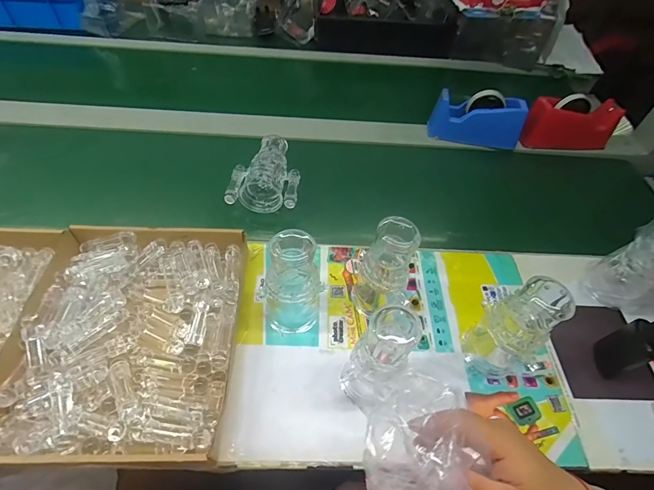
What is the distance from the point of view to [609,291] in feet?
1.946

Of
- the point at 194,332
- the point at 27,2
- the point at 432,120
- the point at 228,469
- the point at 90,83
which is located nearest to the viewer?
the point at 228,469

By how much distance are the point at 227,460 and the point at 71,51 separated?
48.56 inches

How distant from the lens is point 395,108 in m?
1.016

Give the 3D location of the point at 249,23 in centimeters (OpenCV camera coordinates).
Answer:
(-23.1, -65.6, 106.4)

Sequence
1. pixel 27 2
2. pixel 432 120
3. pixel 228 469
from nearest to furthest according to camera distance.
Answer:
pixel 228 469
pixel 432 120
pixel 27 2

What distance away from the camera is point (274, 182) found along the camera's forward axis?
65.6cm

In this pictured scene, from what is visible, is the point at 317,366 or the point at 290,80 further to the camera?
the point at 290,80

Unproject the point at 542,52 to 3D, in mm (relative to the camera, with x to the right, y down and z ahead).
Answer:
(583, -518, 969)

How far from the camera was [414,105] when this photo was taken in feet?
3.215

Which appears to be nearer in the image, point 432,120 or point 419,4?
point 432,120

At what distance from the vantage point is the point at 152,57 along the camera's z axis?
1.107 metres

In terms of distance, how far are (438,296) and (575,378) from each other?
220 mm

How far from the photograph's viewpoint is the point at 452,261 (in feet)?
2.085

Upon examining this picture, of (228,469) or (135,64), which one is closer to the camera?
(228,469)

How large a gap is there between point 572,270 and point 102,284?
78.8cm

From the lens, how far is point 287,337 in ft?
1.755

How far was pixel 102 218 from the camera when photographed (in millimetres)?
907

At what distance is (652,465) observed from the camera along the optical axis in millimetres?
462

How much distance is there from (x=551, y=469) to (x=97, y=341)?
533mm

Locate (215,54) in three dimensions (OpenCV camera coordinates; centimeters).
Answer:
(-33.6, -57.7, 108.5)

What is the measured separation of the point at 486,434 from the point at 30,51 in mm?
1456

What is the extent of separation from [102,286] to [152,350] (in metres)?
0.125
